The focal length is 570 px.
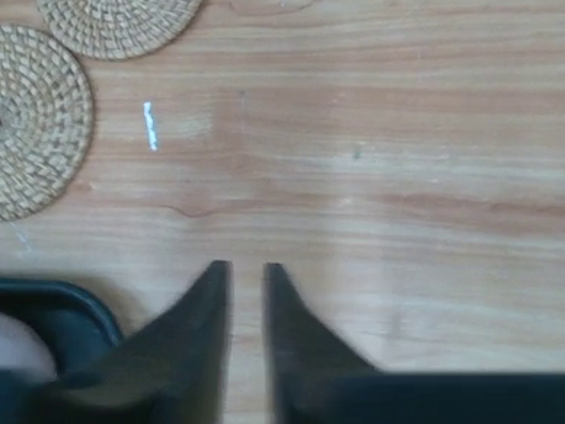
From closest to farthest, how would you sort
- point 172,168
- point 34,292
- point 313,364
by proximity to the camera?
point 313,364
point 34,292
point 172,168

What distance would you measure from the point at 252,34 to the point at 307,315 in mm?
219

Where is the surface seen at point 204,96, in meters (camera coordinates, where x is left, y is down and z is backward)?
(0.041, -0.060, -0.293)

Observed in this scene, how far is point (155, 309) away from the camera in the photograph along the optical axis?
0.933ft

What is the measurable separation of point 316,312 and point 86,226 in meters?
0.126

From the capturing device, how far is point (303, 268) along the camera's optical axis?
0.280 metres

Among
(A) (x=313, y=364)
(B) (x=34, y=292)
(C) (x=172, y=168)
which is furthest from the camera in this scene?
(C) (x=172, y=168)

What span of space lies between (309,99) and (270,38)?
3.9cm

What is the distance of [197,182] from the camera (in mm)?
288

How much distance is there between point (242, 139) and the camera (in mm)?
289

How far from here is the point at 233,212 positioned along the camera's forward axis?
0.285 meters

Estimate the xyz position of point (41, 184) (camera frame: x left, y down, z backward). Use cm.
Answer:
(12.6, -1.4, -29.3)

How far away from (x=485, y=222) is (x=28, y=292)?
8.74 inches

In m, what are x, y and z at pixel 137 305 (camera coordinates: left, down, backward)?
(0.073, 0.047, -0.285)

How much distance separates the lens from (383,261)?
0.910 feet

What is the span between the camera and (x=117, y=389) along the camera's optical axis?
0.228ft

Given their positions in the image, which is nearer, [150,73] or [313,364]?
[313,364]

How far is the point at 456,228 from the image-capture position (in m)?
0.276

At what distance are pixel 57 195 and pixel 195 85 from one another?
0.304ft

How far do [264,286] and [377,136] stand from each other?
0.307 feet

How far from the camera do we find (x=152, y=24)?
0.293 metres

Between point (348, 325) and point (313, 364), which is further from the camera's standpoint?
point (348, 325)
